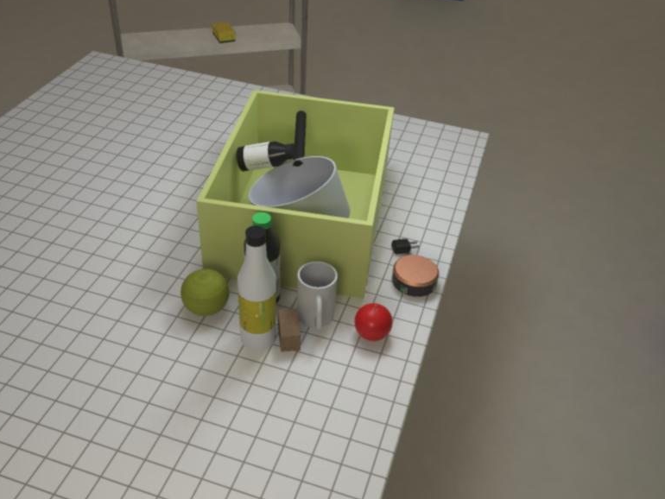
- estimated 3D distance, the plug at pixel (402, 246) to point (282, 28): 1.4 m.
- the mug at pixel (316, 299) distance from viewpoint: 1.1 m.
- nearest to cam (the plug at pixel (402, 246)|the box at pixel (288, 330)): The box.
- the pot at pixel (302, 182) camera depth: 1.4 m.
